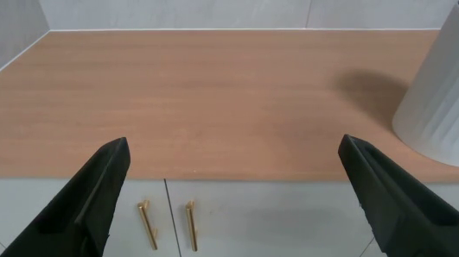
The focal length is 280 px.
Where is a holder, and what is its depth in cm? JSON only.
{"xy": [449, 96], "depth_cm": 37.9}
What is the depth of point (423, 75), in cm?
41.9
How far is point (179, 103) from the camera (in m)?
0.556
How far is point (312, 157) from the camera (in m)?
0.442
